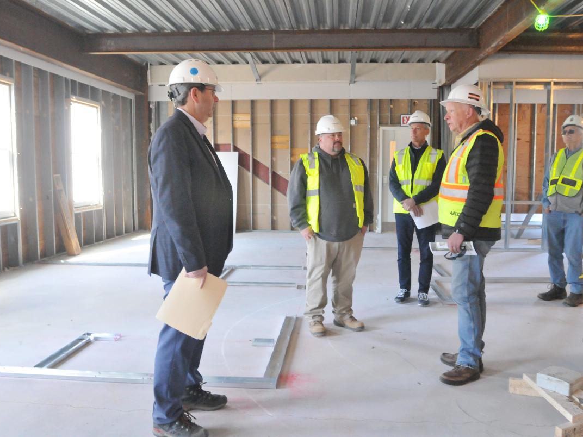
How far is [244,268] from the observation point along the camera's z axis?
608cm

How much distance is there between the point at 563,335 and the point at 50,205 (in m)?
6.69

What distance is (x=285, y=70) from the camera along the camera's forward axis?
30.8 feet

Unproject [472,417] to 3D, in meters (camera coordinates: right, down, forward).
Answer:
(0.92, 1.02, 2.34)

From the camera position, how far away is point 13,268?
6188 mm

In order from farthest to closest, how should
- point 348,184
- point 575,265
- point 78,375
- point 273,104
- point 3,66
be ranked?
point 273,104, point 3,66, point 575,265, point 348,184, point 78,375

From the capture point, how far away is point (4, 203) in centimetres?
612

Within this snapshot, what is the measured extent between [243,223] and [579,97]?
7345 mm

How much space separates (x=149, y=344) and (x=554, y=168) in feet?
13.3

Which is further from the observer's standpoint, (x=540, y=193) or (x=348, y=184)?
(x=540, y=193)

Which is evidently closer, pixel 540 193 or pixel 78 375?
pixel 78 375

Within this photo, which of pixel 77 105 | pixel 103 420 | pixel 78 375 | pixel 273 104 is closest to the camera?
pixel 103 420

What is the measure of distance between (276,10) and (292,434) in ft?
18.5

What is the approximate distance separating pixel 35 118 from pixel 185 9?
103 inches

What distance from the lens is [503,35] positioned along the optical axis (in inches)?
223

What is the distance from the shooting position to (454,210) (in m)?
2.67

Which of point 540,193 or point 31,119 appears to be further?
point 540,193

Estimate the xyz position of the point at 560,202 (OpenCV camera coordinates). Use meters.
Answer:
(2.57, -0.15, 4.35)

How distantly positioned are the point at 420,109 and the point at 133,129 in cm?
586

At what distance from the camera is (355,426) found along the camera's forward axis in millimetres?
2272

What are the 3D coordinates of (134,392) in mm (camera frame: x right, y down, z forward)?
(-886, 986, 2639)

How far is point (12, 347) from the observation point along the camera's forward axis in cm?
336

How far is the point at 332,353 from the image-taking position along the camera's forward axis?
3193 millimetres
